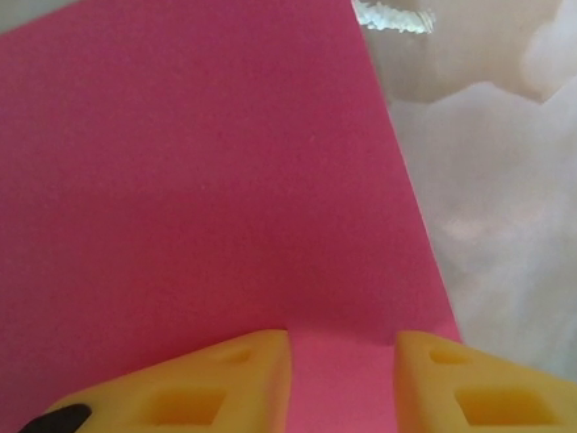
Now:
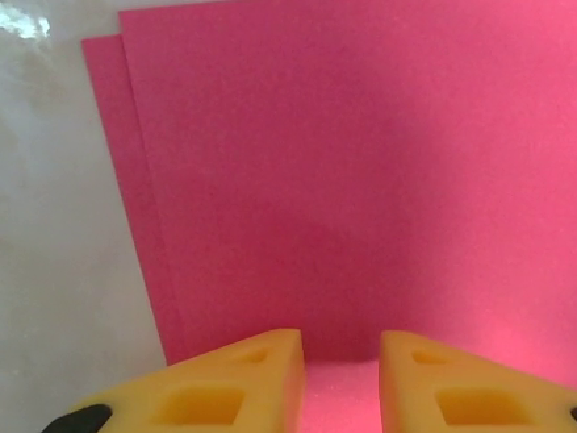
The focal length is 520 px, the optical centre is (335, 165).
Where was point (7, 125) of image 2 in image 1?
out of view
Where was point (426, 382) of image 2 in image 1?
on the gripper
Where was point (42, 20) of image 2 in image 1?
out of view
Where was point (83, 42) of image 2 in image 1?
out of view
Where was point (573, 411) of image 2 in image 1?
on the gripper
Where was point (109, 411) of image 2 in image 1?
on the gripper
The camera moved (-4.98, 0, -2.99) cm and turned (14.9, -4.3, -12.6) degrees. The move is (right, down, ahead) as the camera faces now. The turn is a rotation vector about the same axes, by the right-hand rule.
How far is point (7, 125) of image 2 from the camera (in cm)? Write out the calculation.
Match in image 1: out of view, so can't triangulate
Depth by eye ≈ 7.3 cm
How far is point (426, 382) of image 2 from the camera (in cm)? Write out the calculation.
Match in image 1: it moves with the camera, so can't triangulate
Depth by eye ≈ 7.0 cm
